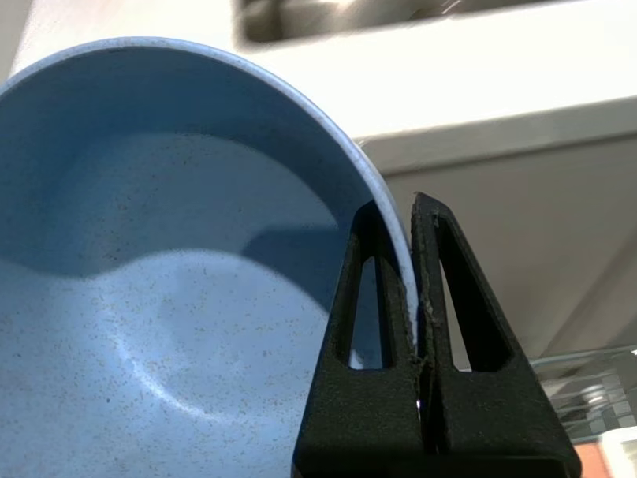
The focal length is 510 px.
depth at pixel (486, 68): 37.1 centimetres
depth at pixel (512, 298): 65.1 centimetres
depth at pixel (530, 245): 54.7 centimetres
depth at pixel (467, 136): 35.7 centimetres
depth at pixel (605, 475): 43.8 centimetres
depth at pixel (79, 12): 48.9 centimetres
